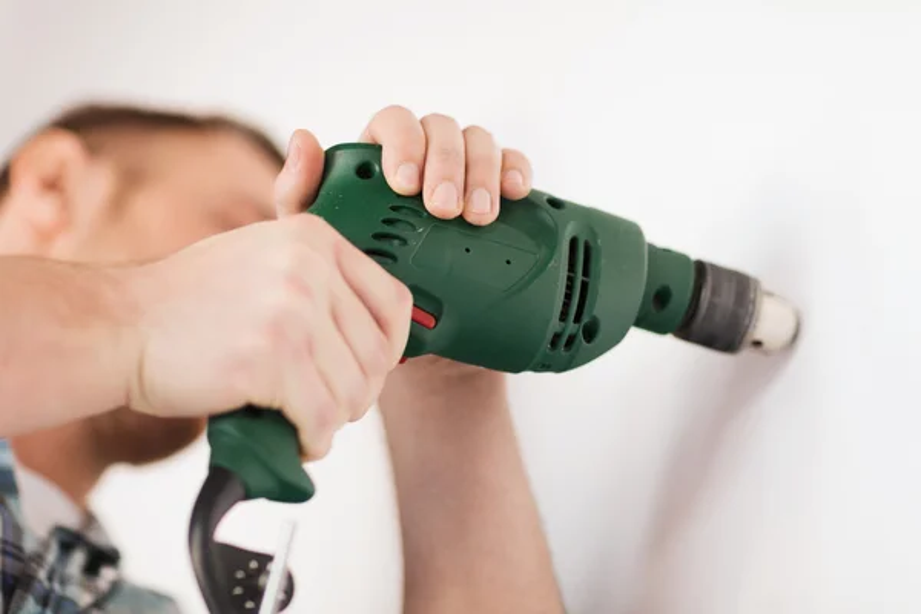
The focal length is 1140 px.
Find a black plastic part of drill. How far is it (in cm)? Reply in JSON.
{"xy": [720, 309], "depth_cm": 53.6}
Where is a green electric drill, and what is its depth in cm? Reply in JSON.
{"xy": [479, 320], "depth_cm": 50.8}
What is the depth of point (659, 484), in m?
0.594
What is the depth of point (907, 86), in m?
0.490
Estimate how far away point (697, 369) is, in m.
0.590
